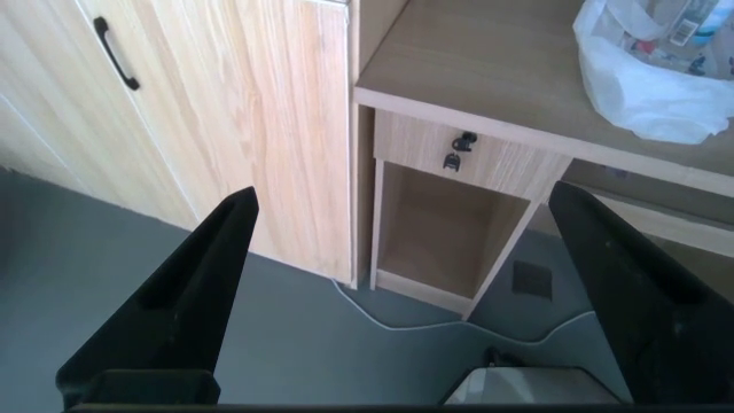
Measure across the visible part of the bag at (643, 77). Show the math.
Physical size ≈ 23.2 cm
Endpoints: (575, 19), (709, 133)
Apparent size = √((709 - 575)² + (133 - 19)²) = 176 px
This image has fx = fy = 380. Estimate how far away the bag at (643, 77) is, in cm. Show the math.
Depth = focal length · physical size / apparent size = 380 · 23.2 / 176 = 50.1 cm
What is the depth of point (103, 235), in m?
1.216
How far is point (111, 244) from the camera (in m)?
1.197
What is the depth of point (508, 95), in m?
0.542
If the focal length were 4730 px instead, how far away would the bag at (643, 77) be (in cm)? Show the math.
Depth = focal length · physical size / apparent size = 4730 · 23.2 / 176 = 623.5 cm
